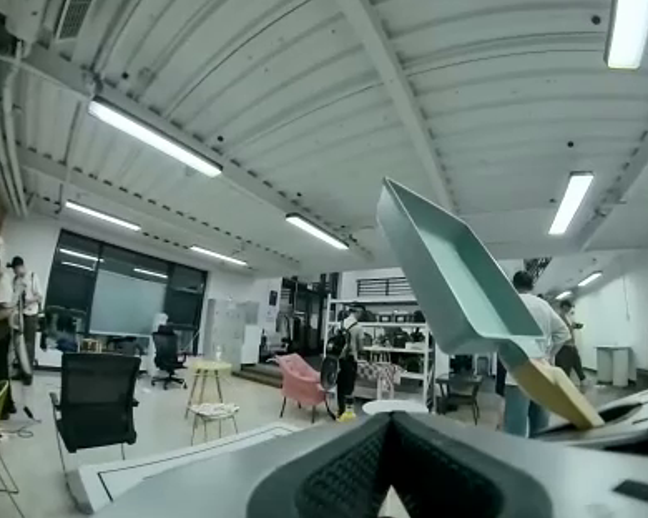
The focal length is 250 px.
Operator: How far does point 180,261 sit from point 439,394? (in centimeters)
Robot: about 583.3cm
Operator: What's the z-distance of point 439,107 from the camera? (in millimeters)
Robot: about 1661mm
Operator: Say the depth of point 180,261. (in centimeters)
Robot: about 545.9cm
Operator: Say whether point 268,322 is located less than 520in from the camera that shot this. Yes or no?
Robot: yes
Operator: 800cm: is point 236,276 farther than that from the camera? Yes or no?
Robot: no
